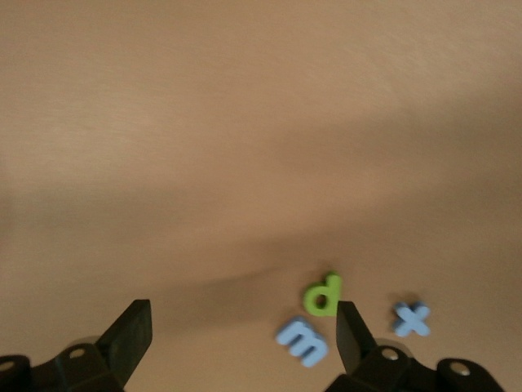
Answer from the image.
the small green letter at 325,306 side relative to gripper (left/right) = Right
TCP to the small green letter at 325,306 along tool axis = 2.4 in
